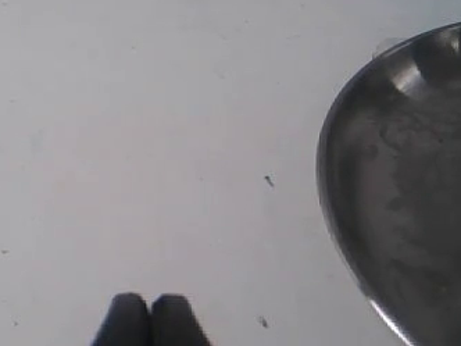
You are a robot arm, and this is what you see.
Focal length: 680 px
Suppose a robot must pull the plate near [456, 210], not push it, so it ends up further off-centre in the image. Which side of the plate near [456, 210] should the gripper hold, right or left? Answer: right
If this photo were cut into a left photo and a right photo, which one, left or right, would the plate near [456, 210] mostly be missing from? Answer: left
